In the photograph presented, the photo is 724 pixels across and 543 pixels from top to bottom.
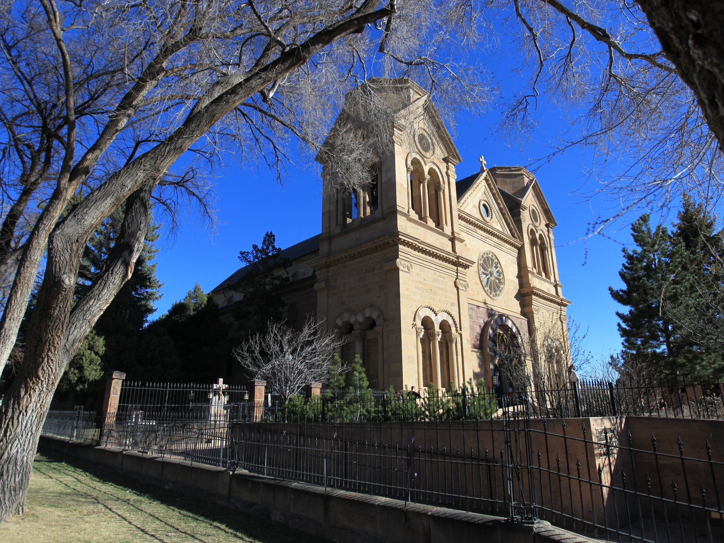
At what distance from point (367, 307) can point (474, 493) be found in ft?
36.0

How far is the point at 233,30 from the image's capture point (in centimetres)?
855

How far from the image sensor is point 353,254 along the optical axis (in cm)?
1887

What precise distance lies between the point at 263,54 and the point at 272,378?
1325cm

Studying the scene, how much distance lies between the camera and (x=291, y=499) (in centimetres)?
729

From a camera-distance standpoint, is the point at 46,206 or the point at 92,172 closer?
the point at 46,206

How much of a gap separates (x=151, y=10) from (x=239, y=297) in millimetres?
24173

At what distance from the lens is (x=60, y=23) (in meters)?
8.46

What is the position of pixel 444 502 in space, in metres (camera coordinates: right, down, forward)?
(1.21, 3.35, 7.34)

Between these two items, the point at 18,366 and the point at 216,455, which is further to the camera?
the point at 18,366

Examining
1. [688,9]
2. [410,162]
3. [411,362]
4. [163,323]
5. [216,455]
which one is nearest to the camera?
[688,9]

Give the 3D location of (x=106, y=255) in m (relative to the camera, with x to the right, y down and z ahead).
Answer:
(-13.52, -0.89, 26.99)

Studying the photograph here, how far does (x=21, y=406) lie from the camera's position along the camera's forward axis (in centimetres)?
675

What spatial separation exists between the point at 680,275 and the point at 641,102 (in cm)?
2060

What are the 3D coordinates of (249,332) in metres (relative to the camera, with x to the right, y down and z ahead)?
(-4.87, 2.65, 22.02)

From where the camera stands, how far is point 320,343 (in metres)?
18.2

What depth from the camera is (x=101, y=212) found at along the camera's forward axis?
719 cm

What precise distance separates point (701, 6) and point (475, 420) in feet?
24.0

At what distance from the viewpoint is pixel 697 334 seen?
38.5 feet

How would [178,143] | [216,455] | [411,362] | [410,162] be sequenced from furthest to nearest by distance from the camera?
[410,162] > [411,362] > [216,455] > [178,143]

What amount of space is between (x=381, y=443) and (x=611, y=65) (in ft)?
21.9

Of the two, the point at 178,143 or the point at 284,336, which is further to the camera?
the point at 284,336

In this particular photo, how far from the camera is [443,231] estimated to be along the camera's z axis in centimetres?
2010
